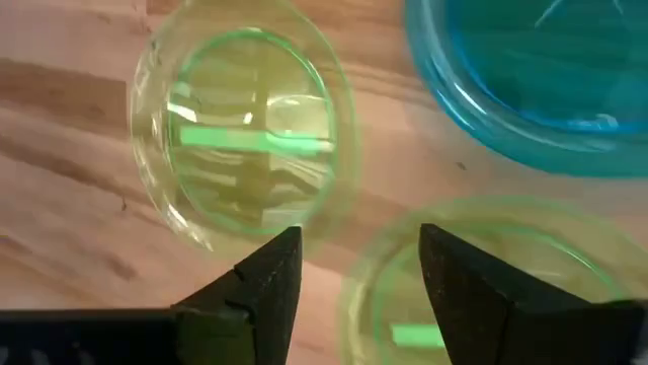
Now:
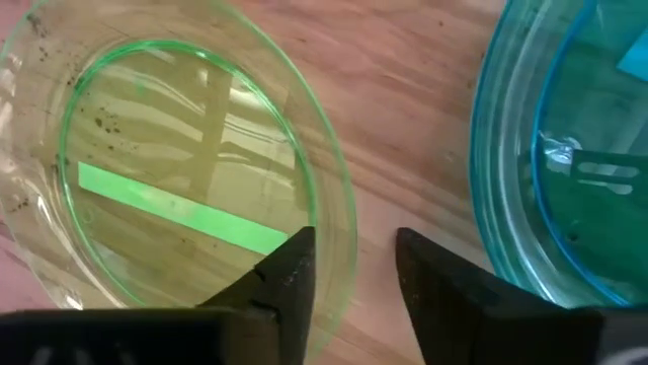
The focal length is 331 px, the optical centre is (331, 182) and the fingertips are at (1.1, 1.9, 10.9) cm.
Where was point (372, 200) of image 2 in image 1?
[365, 97]
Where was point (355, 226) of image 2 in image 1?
[356, 120]
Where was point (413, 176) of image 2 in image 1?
[388, 73]
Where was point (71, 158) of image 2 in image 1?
[175, 126]
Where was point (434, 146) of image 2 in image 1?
[396, 49]
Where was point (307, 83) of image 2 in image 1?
[321, 32]
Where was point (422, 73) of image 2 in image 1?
[380, 7]
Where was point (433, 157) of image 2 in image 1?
[397, 56]
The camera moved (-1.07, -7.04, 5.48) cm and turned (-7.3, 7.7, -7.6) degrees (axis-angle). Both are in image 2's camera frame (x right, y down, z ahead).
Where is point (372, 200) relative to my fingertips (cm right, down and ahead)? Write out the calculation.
In image 1: (365, 97)
Lens distortion: small
Without the rotation = (365, 97) rotated by (7.3, -7.7, 7.6) degrees = (335, 54)
Parallax in y = 54 - 200 = -146 px
Pixels from centre = 54 - 182 = -128 px
Depth = (focal length * move down - pixels from centre * move ahead) / parallax = (331 * (-7.04) - (-128) * 5.48) / (-146) = (-2330.24 - (-701.44)) / (-146) = -1628.8 / (-146) = 11.2 cm
Right of the camera = (x - centre x) * depth / focal length = (372 - 331) * 11.2 / 331 = 1.4 cm
Down from the camera = (y - centre y) * depth / focal length = (200 - 182) * 11.2 / 331 = 0.6 cm
From the fingertips = (right, down, depth) - fingertips = (1.4, 0.6, 11.2) - (1.1, 1.9, 10.9) = (0.3, -1.3, 0.3) cm
Between the fingers? maybe
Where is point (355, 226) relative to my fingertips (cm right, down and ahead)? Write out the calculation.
In image 1: (356, 120)
Lens distortion: small
Without the rotation = (356, 120) rotated by (7.3, -7.7, 7.6) degrees = (323, 76)
Parallax in y = 76 - 226 = -150 px
Pixels from centre = 76 - 182 = -106 px
Depth = (focal length * move down - pixels from centre * move ahead) / parallax = (331 * (-7.04) - (-106) * 5.48) / (-150) = (-2330.24 - (-580.88)) / (-150) = -1749.36 / (-150) = 11.7 cm
Right of the camera = (x - centre x) * depth / focal length = (355 - 331) * 11.7 / 331 = 0.8 cm
Down from the camera = (y - centre y) * depth / focal length = (226 - 182) * 11.7 / 331 = 1.6 cm
From the fingertips = (right, down, depth) - fingertips = (0.8, 1.6, 11.7) - (1.1, 1.9, 10.9) = (-0.3, -0.3, 0.8) cm
Between the fingers? maybe
